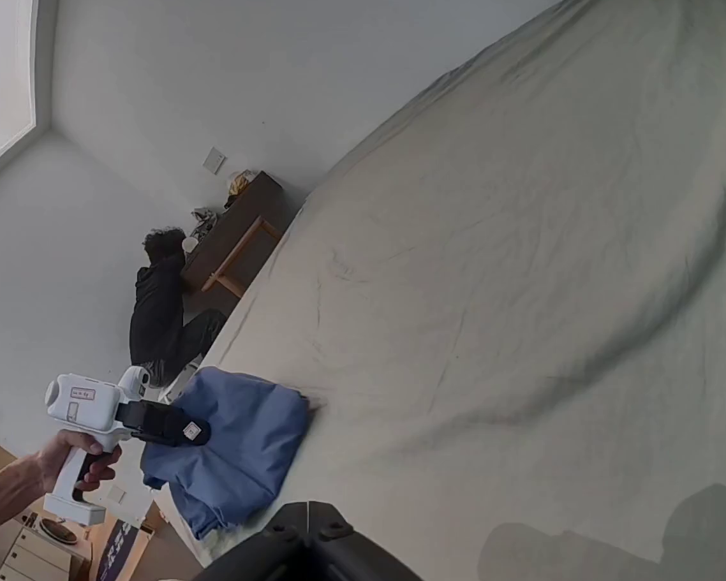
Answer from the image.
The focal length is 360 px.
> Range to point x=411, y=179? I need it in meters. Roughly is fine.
0.68 m
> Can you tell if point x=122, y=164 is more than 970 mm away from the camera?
Yes
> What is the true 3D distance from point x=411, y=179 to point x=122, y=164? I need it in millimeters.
2246 mm
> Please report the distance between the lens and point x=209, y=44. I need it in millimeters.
1292 mm
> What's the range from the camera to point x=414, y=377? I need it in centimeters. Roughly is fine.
31 cm
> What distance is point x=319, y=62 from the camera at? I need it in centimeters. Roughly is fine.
128 cm
